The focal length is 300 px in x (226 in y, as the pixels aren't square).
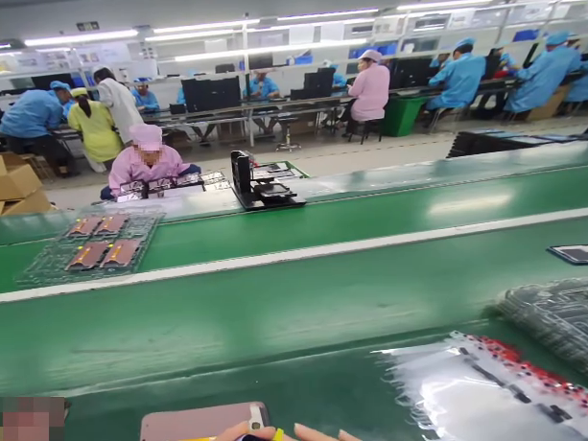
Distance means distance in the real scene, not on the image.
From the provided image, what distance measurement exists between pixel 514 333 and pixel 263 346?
39.8 cm

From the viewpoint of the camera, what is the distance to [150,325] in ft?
1.586

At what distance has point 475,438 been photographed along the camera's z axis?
35.1cm

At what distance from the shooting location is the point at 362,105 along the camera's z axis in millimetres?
4236

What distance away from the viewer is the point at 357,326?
1.666 ft

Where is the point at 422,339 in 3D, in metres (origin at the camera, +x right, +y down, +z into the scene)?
(0.198, 0.249, 0.490)

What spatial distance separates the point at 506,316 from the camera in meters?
0.556

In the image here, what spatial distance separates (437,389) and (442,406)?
2.6cm

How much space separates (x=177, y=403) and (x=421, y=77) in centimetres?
529.0

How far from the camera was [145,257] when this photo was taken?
28.00 inches

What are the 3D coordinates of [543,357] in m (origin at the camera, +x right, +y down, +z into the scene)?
(0.370, 0.281, 0.506)

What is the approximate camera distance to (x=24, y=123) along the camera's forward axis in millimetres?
3024

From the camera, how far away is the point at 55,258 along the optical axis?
0.680m

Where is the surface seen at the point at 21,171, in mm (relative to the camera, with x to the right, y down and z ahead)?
(-1710, -436, 1697)

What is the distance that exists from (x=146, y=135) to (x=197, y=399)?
1684 millimetres

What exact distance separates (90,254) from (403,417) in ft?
2.572

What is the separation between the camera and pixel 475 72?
14.456ft
